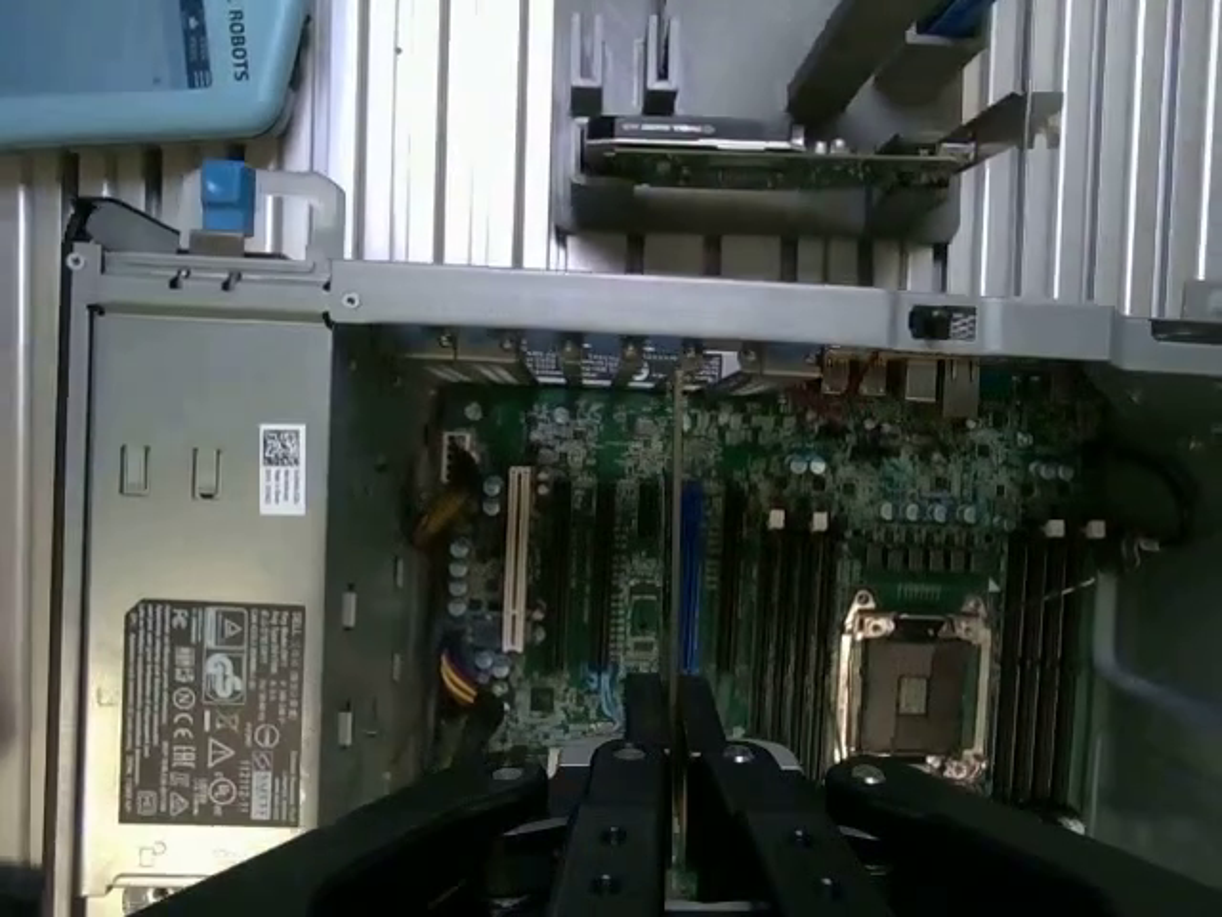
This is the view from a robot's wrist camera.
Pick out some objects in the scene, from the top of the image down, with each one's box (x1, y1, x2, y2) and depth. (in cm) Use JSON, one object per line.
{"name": "light blue plastic bin", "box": [0, 0, 309, 149], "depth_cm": 33.5}
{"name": "open metal computer case", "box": [48, 0, 1222, 913], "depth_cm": 25.6}
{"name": "green motherboard", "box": [437, 367, 1100, 770], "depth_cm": 36.6}

